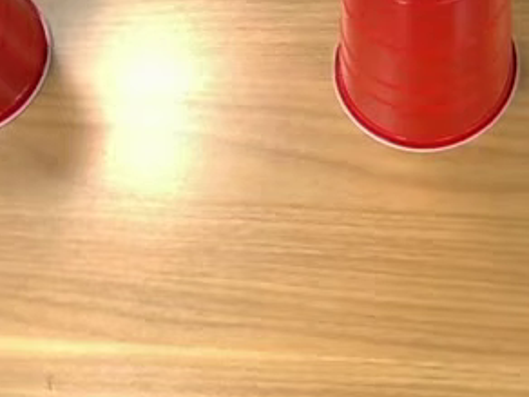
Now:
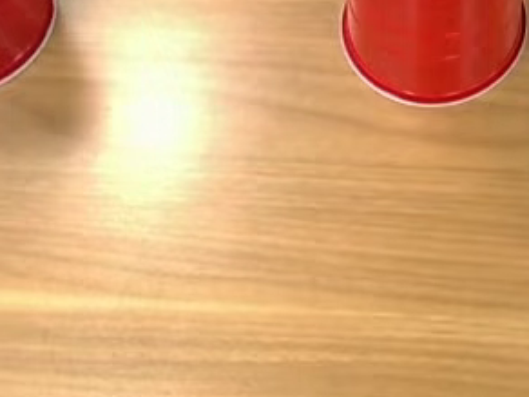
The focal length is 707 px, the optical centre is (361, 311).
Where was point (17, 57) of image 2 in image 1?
[14, 100]
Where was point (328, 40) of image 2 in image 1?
[322, 82]
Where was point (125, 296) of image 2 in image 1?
[126, 342]
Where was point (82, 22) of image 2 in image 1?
[76, 64]
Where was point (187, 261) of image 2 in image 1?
[186, 307]
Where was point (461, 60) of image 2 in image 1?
[452, 110]
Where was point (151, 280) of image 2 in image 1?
[151, 325]
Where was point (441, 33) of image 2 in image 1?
[432, 88]
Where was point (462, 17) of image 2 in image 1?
[453, 73]
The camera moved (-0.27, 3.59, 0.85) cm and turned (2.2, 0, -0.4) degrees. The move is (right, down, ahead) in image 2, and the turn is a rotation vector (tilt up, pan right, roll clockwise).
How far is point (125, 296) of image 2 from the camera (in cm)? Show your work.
In image 1: (126, 342)
Lens distortion: small
Corrected for the turn = (126, 342) rotated by (-2.2, 0, 0.4) degrees = (125, 368)
Disparity in y = 368 - 296 = 72 px
Pixels from centre = 368 - 311 = 57 px
Depth = (focal length · move down - pixels from centre · move ahead) / disparity = (707 · 3.59 - 57 · 0.85) / 72 = (2538.13 - 48.45) / 72 = 2489.68 / 72 = 34.6 cm
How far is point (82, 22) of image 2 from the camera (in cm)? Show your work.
In image 1: (76, 64)
Lens distortion: small
Corrected for the turn = (76, 64) rotated by (-2.2, 0, 0.4) degrees = (81, 92)
Disparity in y = 92 - 22 = 70 px
Pixels from centre = 92 - 311 = -219 px
Depth = (focal length · move down - pixels from centre · move ahead) / disparity = (707 · 3.59 - (-219) · 0.85) / 70 = (2538.13 - (-186.15)) / 70 = 2724.28 / 70 = 38.9 cm
